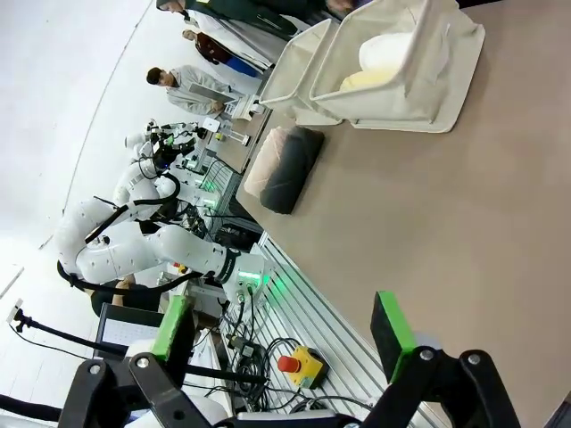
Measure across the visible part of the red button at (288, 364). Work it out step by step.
Real size ≈ 5.0 cm
Endpoints: (277, 364), (300, 364)
Size in pixels = 300 - 277 = 23 px
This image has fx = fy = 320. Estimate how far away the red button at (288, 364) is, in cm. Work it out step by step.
Depth = focal length · real size / size in pixels = 320 · 5.0 / 23 = 69.6 cm
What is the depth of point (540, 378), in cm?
20.9
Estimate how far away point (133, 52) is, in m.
4.309
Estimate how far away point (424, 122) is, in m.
0.435
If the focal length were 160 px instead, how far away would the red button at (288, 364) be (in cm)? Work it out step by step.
Depth = focal length · real size / size in pixels = 160 · 5.0 / 23 = 34.8 cm
